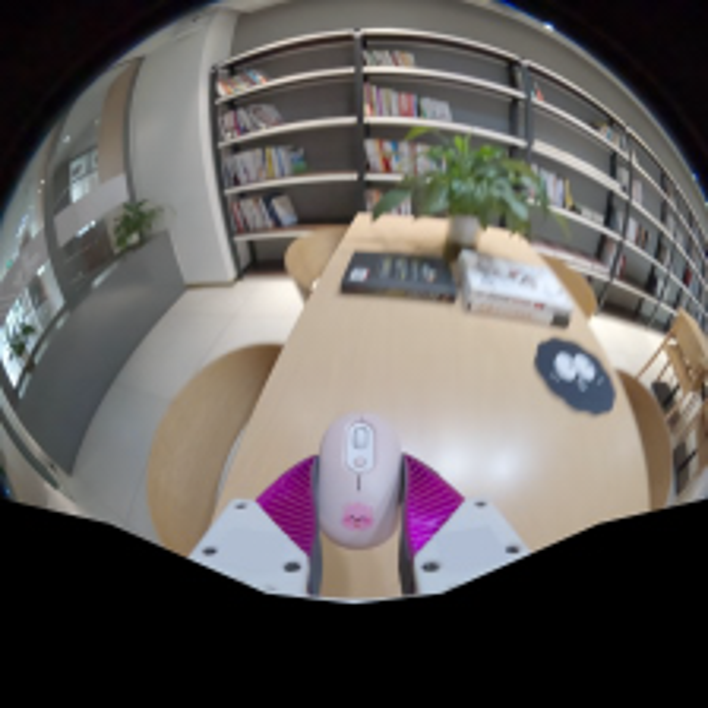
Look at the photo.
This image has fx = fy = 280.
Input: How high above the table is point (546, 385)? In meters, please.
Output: 0.000 metres
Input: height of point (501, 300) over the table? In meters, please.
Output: 0.037 metres
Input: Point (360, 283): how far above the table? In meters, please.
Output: 0.030 metres
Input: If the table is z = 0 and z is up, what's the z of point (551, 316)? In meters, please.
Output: 0.022 metres
